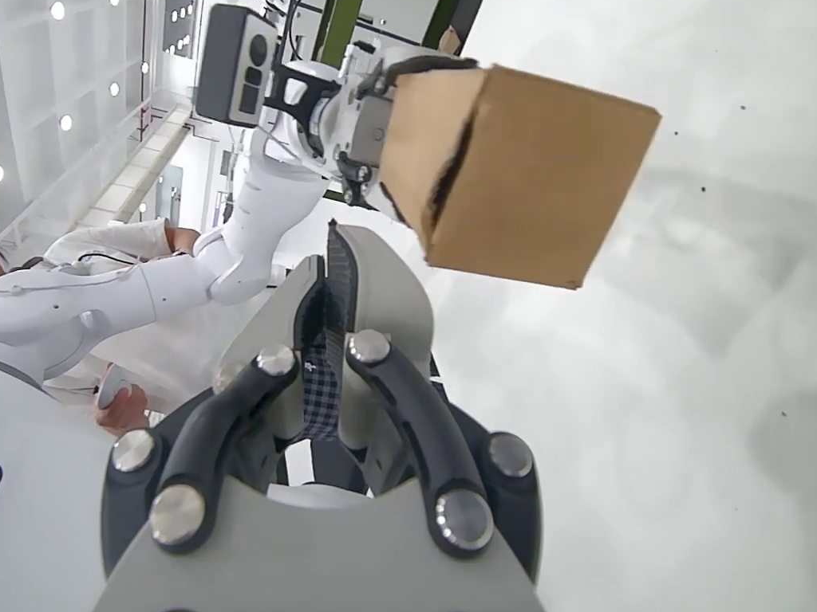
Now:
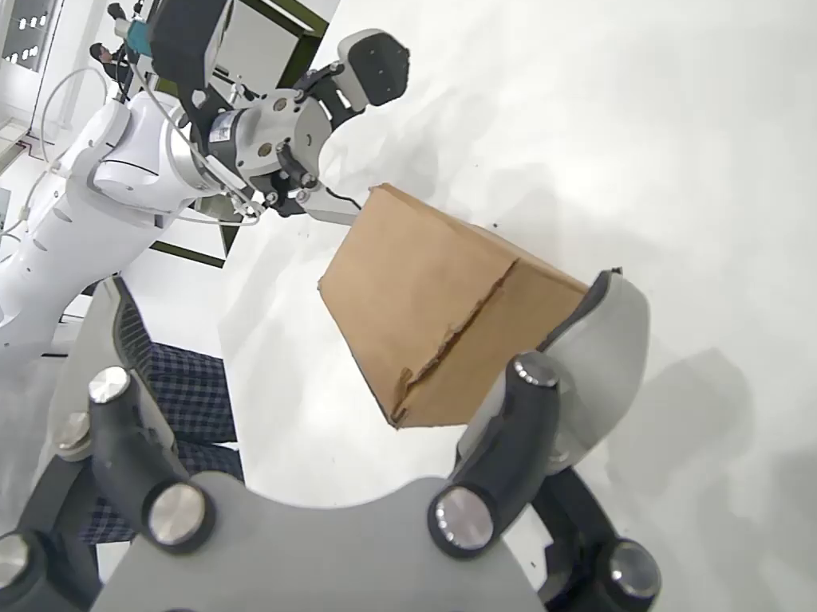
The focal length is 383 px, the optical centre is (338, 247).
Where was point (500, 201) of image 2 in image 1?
[743, 81]
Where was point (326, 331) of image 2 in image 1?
hidden
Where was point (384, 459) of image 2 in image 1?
[607, 344]
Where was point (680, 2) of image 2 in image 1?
out of view
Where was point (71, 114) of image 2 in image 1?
hidden
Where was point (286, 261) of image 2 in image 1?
hidden
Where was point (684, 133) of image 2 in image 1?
out of view
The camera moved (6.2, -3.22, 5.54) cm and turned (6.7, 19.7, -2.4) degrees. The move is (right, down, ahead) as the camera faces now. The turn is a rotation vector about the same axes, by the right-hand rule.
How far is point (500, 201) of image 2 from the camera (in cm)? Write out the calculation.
Match in image 1: (743, 81)
Lens distortion: too large to triangulate
Depth ≈ 22.6 cm
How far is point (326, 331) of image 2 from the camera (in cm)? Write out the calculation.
Match in image 1: hidden, so can't triangulate
Depth ≈ 35.0 cm
